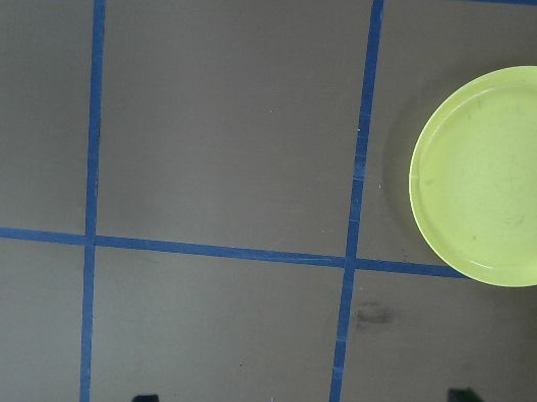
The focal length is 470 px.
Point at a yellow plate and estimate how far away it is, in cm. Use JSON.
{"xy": [498, 172], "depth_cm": 40.6}
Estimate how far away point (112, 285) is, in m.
0.447
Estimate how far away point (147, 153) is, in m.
0.427
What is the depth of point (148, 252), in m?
0.440
